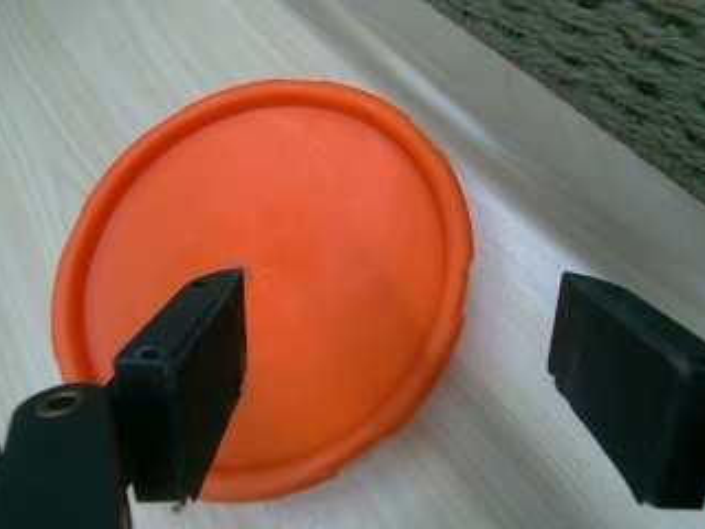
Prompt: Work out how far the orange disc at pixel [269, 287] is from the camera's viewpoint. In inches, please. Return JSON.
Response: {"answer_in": 6.9}

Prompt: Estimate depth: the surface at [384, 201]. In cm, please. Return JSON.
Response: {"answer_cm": 16.8}

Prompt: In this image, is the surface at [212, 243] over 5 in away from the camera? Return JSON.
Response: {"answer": true}

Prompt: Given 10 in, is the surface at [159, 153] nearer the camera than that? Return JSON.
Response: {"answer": true}

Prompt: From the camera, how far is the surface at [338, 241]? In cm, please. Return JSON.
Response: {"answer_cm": 17.1}

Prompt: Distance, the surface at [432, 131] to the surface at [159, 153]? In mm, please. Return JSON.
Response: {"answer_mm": 110}

